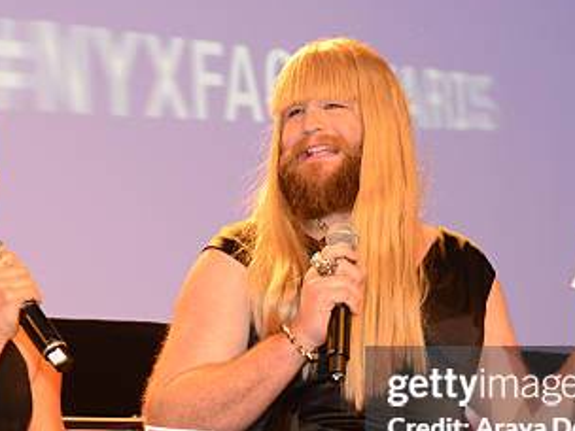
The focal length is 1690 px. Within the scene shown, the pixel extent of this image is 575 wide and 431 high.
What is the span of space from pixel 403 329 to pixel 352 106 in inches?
14.1

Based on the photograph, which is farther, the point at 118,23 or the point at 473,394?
the point at 118,23

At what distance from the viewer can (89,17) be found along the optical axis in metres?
4.54

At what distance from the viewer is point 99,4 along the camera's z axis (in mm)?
4574

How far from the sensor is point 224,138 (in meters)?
4.66

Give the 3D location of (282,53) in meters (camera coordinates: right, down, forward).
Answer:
(-0.01, -0.45, 4.73)

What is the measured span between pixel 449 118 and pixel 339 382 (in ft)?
8.50

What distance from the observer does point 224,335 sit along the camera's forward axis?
2.39 m

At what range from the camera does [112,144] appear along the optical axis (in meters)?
4.55

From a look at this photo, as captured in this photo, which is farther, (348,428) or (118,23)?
(118,23)

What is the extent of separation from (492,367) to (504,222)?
2361 millimetres

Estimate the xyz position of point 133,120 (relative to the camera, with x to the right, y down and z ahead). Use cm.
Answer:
(-42, -26, 456)

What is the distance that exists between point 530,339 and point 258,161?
94cm

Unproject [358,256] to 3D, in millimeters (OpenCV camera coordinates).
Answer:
(102, 58, 2429)

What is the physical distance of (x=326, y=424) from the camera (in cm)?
233

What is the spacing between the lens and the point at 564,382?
8.32ft

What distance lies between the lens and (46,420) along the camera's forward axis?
260cm

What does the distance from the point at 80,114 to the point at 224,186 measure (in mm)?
456

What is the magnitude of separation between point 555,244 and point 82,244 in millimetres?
1384

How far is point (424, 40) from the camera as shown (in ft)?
16.0

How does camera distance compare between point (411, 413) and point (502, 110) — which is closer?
point (411, 413)
